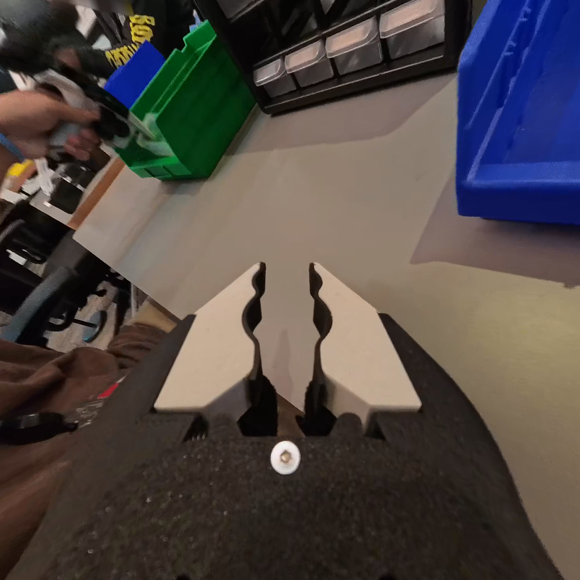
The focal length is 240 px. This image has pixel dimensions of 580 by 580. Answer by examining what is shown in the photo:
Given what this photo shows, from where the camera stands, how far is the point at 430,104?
0.756 ft

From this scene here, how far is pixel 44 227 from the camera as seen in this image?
1.539 m

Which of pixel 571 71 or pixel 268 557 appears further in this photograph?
pixel 571 71

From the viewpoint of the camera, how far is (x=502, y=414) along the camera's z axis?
0.398 ft

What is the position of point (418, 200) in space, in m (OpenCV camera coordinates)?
(0.103, -0.071, 0.194)

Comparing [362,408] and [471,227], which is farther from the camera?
[471,227]

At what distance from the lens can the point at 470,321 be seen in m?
0.144

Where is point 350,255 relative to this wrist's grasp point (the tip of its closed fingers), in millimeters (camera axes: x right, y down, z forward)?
(52, -14, 53)

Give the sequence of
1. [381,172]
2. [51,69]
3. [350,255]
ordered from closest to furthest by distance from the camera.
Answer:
[350,255]
[381,172]
[51,69]

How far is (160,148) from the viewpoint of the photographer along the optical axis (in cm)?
39.2

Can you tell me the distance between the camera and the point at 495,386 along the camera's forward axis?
5.00 inches

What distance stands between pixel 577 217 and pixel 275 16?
353mm

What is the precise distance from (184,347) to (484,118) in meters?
0.173

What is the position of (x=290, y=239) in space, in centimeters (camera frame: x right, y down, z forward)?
(0.0, -5.2, 24.9)

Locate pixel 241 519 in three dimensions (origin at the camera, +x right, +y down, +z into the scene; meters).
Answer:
(-0.008, 0.039, 0.042)

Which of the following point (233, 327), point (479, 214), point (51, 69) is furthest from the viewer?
point (51, 69)

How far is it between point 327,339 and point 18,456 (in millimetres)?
280

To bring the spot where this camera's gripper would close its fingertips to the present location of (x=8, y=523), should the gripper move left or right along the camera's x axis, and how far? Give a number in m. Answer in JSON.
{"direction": "left", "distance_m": 0.176}

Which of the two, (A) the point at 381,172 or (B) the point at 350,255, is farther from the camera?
(A) the point at 381,172

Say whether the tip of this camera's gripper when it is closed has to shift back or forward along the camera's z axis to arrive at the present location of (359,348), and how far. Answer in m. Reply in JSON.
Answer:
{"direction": "back", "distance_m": 0.073}

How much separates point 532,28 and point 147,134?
45.2 cm

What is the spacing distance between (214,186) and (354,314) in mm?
366

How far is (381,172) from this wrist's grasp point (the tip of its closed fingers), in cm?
14.7

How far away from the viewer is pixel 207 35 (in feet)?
1.540

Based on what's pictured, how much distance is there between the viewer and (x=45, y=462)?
0.643 ft

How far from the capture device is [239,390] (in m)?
0.068

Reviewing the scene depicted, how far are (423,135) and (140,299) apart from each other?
2.696 ft
